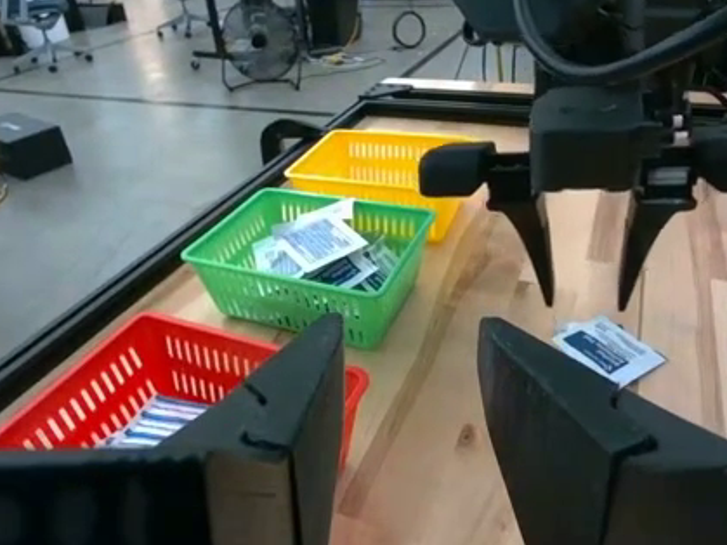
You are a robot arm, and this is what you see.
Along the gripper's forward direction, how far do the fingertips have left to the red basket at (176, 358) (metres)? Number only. 0.192
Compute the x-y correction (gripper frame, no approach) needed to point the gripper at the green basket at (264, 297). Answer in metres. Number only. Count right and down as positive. [-0.078, 0.109]
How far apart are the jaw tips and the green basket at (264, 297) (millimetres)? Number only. 279
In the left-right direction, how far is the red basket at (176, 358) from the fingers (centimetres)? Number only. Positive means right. -12.2
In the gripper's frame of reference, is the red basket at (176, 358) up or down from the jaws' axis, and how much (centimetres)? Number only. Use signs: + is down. 12.4
